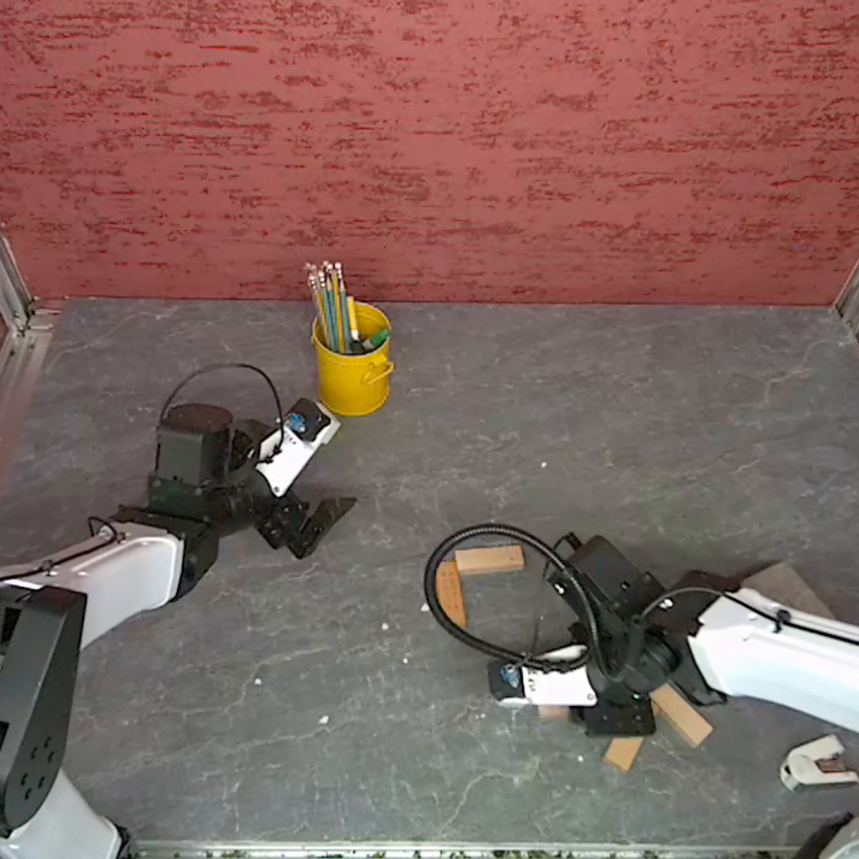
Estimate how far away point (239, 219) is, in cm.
115.0
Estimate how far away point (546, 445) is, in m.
1.09
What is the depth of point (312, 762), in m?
0.85
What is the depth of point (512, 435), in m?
1.10
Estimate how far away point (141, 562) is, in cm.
63.1
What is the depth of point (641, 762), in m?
0.85
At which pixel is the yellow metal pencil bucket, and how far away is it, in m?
(353, 387), 1.077 m
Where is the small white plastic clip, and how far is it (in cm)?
(819, 762), 83.2 cm
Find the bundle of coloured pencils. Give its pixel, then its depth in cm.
(336, 310), 104.4 cm
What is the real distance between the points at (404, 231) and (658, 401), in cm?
40.3
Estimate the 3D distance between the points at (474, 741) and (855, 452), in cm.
61.1
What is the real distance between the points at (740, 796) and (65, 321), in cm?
101.1
